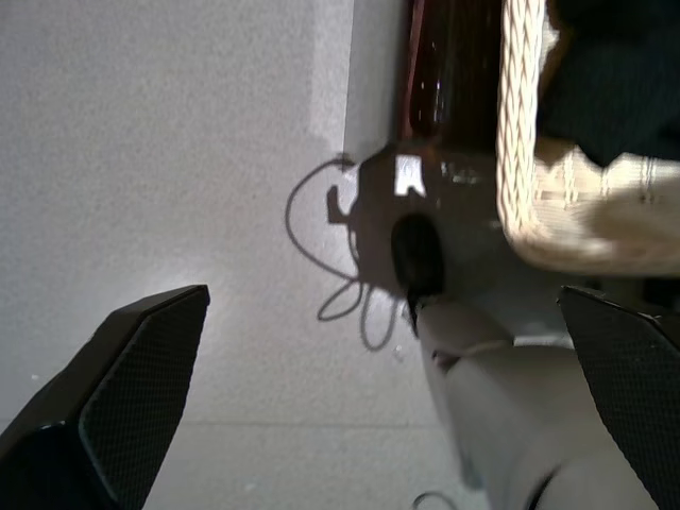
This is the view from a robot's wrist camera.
What distance separates pixel [108, 363] from the camera? Tell me briefly.
Along the camera's viewing axis, pixel [108, 363] is 2.8 in out.
Estimate how far from the lens pixel [398, 256] is. Tell me briefly.
In this image, the depth of pixel [398, 256] is roughly 21.2 in.
how far away is pixel [181, 438] from the camera in this shot
Tell me briefly.
The range from the camera to pixel [181, 438] is 24.2 in.
Estimate depth: pixel [553, 329]. Tell me briefly.
From the lens, pixel [553, 329] is about 21.2 in away.
Give the depth of pixel [551, 310] relative to the camera. Tell me briefly.
Pixel [551, 310] lies at roughly 21.2 in from the camera.
